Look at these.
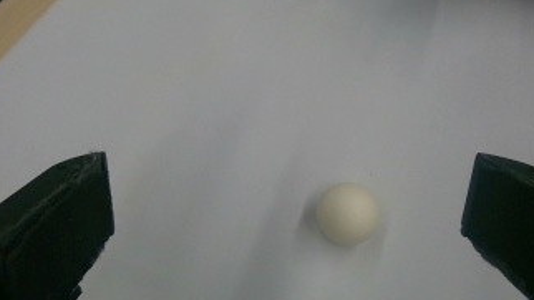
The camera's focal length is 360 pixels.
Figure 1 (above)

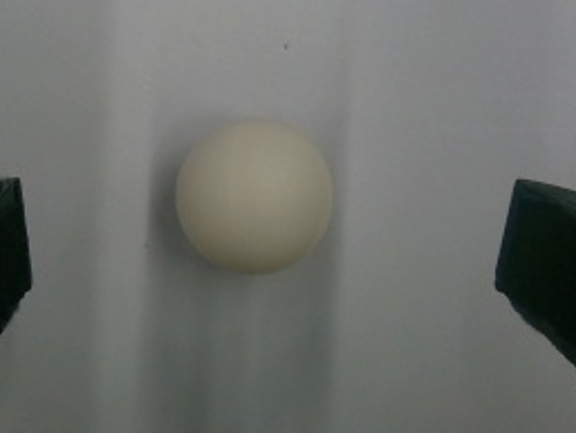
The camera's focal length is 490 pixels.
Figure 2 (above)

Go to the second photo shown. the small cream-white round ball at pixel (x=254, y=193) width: 4.0 cm
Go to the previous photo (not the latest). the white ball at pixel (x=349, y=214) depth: 22.3 cm
